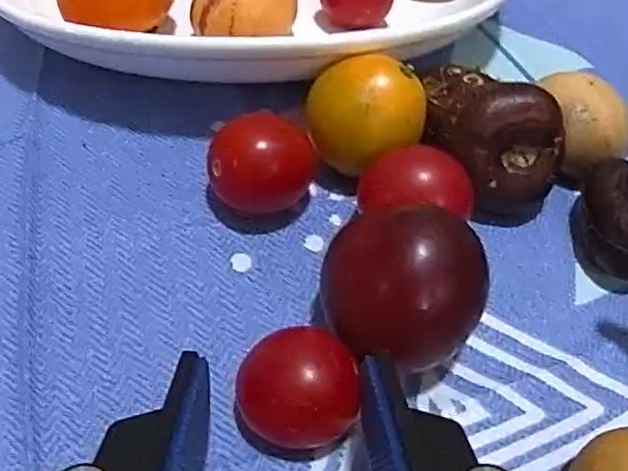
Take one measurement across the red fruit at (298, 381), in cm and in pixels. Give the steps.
Real size ≈ 2.7 cm
Edge pixels: (298, 328), (298, 450)
Apparent size = 450 - 328 = 122 px
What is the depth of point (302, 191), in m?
0.170
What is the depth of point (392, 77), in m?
0.171
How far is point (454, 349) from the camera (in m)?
0.129
